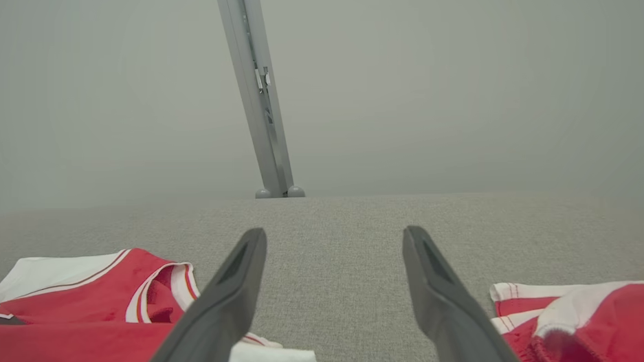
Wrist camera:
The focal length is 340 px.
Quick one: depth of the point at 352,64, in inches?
About 25.6 in
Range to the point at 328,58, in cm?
About 65.2 cm
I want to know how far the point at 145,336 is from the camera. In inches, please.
About 8.7 in
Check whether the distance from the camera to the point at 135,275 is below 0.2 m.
No
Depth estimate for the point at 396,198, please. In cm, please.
About 44.5 cm
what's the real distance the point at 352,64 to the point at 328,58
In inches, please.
About 1.8 in
